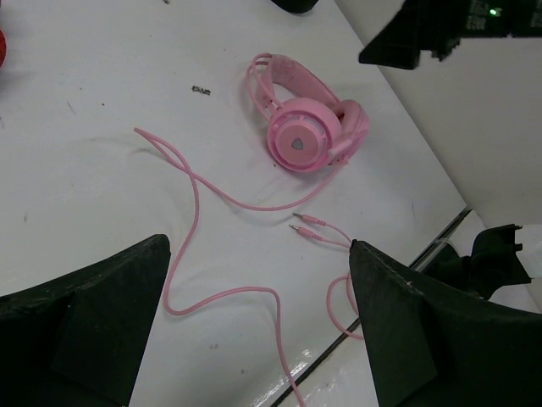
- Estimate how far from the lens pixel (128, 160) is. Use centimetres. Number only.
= 36.9
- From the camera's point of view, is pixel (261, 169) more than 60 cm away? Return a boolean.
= False
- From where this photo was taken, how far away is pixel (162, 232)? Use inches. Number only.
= 14.0
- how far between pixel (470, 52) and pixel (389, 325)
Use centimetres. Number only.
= 80.5
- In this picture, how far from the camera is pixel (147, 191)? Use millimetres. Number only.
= 367
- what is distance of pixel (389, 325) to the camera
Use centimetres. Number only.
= 9.8
